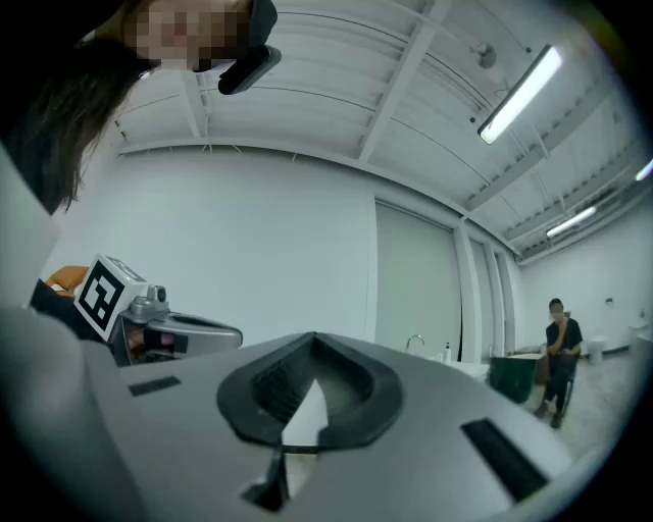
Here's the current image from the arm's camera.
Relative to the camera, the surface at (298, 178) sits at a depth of 1.41 m.
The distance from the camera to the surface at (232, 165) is 1.32 m.
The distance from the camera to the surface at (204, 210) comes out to 1.11 m.
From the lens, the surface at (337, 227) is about 1.31 m away.
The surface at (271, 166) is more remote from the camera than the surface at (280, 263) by 0.29 m.
